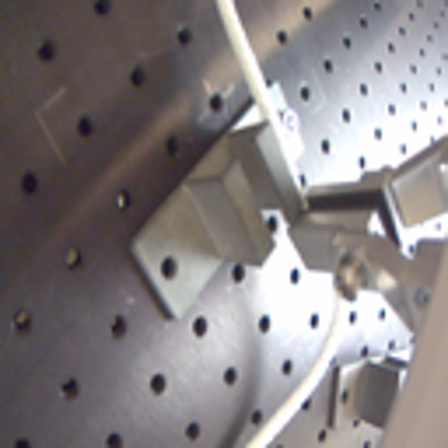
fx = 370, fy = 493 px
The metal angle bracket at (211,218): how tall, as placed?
2.8 centimeters
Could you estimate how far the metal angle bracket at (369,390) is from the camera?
21.1 centimeters
